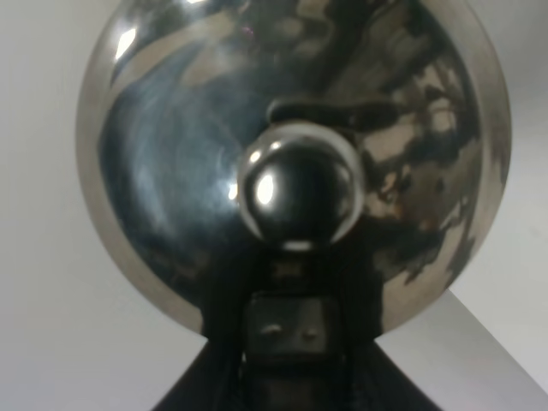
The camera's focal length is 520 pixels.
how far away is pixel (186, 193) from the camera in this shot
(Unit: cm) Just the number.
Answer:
10.1
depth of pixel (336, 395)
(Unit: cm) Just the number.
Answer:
9.0
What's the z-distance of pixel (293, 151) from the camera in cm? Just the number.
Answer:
8.9
